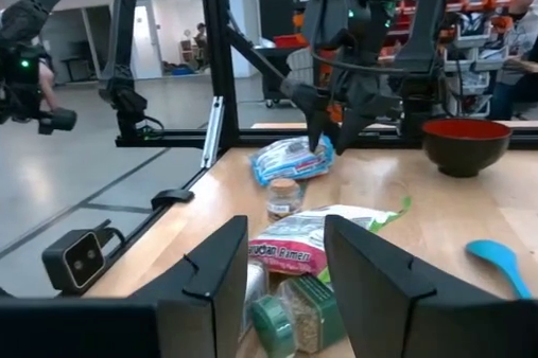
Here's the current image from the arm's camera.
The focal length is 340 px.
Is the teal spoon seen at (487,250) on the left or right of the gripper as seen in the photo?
right
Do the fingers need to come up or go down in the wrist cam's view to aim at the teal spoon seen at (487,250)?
down
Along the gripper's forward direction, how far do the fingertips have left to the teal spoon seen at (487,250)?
about 180 millimetres
